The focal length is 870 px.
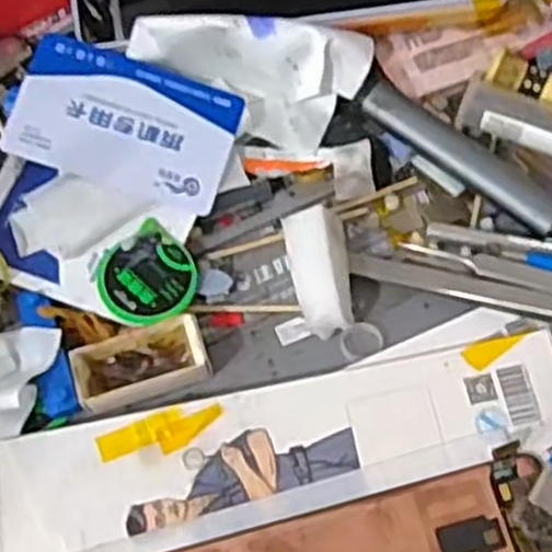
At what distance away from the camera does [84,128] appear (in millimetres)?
352

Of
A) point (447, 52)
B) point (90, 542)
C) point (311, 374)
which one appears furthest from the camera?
point (447, 52)

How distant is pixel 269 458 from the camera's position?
0.304m

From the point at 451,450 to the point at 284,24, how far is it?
0.179 m

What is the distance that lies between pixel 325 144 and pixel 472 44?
78 mm

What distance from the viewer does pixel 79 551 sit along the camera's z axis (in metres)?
0.294

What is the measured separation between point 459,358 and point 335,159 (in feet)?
0.318

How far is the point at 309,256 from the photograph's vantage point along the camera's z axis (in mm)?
324

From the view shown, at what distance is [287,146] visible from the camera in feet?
1.202

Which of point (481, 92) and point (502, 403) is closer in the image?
point (502, 403)

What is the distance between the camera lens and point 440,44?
373 mm

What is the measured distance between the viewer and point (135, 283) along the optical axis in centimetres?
33.6

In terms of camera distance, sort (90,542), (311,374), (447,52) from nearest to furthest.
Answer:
(90,542) → (311,374) → (447,52)

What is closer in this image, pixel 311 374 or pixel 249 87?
pixel 311 374

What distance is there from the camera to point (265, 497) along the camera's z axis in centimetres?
29.7

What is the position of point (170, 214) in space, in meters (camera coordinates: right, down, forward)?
(-0.042, -0.025, 0.347)

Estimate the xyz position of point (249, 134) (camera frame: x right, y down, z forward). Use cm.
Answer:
(-1.1, -5.9, 36.6)

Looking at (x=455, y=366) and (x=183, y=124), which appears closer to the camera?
(x=455, y=366)

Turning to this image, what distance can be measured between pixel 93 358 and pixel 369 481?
11.1 cm

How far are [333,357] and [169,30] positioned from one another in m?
0.146

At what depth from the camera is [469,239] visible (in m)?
0.343

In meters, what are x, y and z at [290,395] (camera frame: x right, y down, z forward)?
(0.005, 0.044, 0.314)

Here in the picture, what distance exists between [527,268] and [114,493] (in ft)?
0.565
